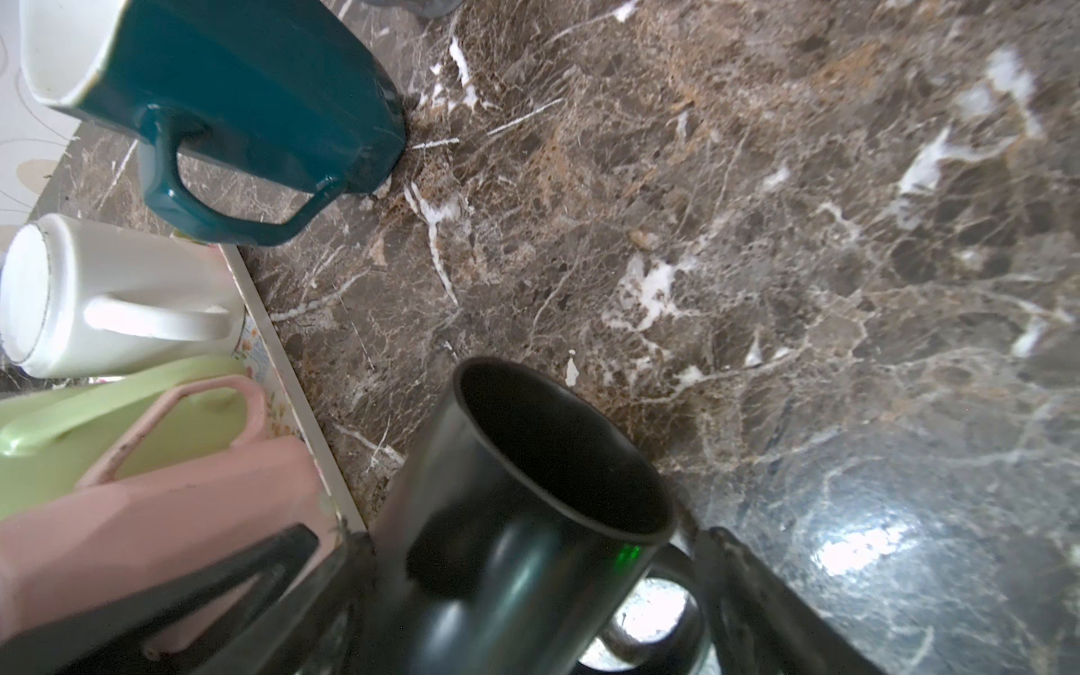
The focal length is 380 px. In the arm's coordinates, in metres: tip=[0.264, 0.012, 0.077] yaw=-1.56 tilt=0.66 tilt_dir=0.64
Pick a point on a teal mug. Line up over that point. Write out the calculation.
Teal mug: pixel (246, 88)
Spot straight below the gripper: (540, 550)
Offset right in the image: about -0.106 m
Offset up in the image: about 0.131 m
Image right, in the arm's axes = (cos(yaw), sin(yaw)) = (cos(-1.56), sin(-1.56)) = (0.011, -1.000)
Image up, in the arm's axes = (-sin(yaw), cos(yaw)) = (1.000, 0.011)
Move = offset right * image right + offset up * image up = -0.106 * (0.011, -1.000) + 0.131 * (1.000, 0.011) = (0.130, 0.107) m
Goal = tip + move = (0.264, 0.012) + (0.130, 0.107) = (0.394, 0.119) m
Length of the move = sqrt(0.130^2 + 0.107^2) = 0.168 m
Lined up already (within 0.02 m)? 0.168 >= 0.02, so no
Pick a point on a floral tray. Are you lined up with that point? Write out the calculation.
Floral tray: pixel (279, 375)
Spot straight below the gripper: (540, 550)
Offset right in the image: about -0.192 m
Offset up in the image: about 0.033 m
Image right, in the arm's axes = (cos(yaw), sin(yaw)) = (cos(-1.56), sin(-1.56)) = (0.011, -1.000)
Image up, in the arm's axes = (-sin(yaw), cos(yaw)) = (1.000, 0.011)
Move = offset right * image right + offset up * image up = -0.192 * (0.011, -1.000) + 0.033 * (1.000, 0.011) = (0.031, 0.192) m
Goal = tip + move = (0.264, 0.012) + (0.031, 0.192) = (0.295, 0.204) m
Length of the move = sqrt(0.031^2 + 0.192^2) = 0.194 m
Lined up (within 0.02 m)? 0.194 >= 0.02, so no
